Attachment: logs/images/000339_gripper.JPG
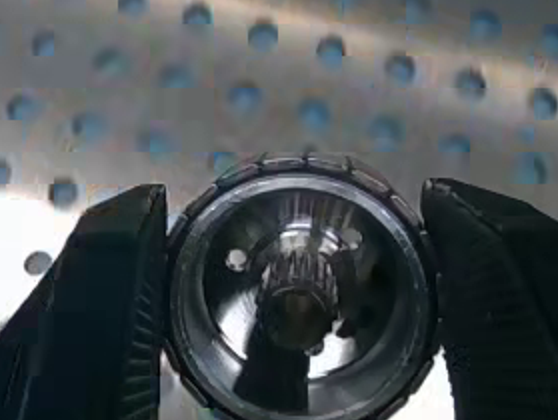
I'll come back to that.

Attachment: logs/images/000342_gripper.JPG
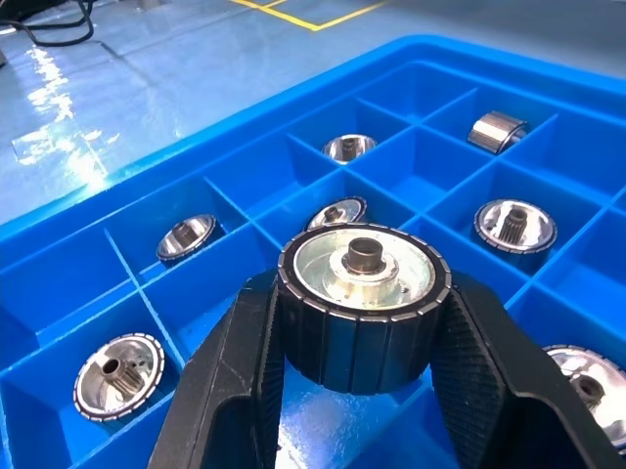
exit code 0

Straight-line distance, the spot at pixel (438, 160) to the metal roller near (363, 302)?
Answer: About 16.7 centimeters apart.
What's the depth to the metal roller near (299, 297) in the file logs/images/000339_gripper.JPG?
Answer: The metal roller near (299, 297) in the file logs/images/000339_gripper.JPG sits about 9.3 centimeters away.
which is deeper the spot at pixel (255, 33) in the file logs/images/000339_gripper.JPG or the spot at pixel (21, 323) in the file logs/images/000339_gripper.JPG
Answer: The spot at pixel (255, 33) in the file logs/images/000339_gripper.JPG lies farther out.
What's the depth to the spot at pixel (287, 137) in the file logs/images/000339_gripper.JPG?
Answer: 18.4 centimeters or so.
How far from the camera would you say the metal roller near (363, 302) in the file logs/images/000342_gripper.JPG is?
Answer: 7.5 centimeters from the camera.
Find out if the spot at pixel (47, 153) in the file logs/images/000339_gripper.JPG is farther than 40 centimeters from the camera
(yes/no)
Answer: No
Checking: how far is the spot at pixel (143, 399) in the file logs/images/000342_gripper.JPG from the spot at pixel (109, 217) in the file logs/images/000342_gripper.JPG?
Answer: That's roughly 8.9 centimeters.
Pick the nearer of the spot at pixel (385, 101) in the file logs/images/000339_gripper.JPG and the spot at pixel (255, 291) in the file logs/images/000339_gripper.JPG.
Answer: The spot at pixel (255, 291) in the file logs/images/000339_gripper.JPG sits closer.
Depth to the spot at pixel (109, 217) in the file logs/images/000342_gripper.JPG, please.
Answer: Roughly 18.4 centimeters.
